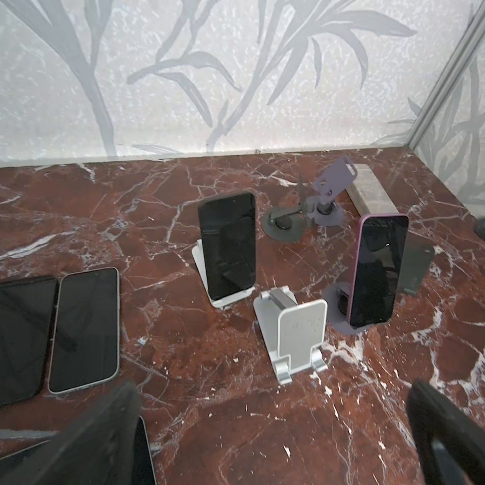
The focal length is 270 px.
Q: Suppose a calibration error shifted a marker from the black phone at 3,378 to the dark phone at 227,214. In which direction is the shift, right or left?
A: right
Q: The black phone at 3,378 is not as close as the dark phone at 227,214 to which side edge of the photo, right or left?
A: right
